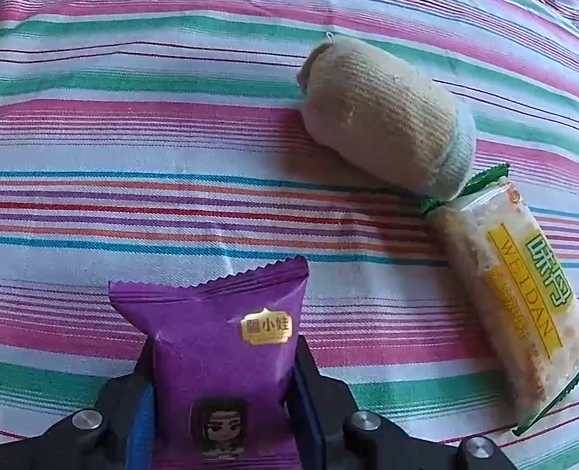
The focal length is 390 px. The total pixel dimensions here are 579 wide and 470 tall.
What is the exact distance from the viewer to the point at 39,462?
0.178ft

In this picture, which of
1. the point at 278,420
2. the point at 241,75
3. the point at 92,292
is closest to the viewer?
the point at 278,420

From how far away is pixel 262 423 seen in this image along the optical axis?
0.308 ft

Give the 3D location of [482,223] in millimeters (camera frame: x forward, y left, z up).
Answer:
(149, -81, 5)

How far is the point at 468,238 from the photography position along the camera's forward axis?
0.147 m

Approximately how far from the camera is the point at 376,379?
0.133 metres

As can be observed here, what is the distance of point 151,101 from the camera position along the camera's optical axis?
0.160 metres

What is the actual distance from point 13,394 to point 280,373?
0.304ft

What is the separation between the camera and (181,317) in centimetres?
9.6

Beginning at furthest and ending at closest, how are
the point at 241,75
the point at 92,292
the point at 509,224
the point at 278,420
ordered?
the point at 241,75 > the point at 509,224 > the point at 92,292 > the point at 278,420

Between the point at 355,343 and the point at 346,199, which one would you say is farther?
the point at 346,199

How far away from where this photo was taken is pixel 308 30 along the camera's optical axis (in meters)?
0.199

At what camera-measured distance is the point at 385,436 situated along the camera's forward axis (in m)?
0.074

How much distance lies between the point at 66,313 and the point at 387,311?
11.7 centimetres

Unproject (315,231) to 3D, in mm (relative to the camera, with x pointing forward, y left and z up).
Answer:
(151, -10, 1)

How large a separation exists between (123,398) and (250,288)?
0.044 metres

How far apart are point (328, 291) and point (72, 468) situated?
10.4cm

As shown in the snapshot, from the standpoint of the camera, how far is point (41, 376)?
0.350 ft

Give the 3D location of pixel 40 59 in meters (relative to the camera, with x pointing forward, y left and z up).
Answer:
(0.158, 0.124, 0.093)

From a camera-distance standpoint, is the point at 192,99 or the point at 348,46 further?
the point at 192,99

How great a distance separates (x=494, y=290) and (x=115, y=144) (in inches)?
6.46

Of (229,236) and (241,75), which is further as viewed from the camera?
(241,75)

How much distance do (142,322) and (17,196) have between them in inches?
3.43
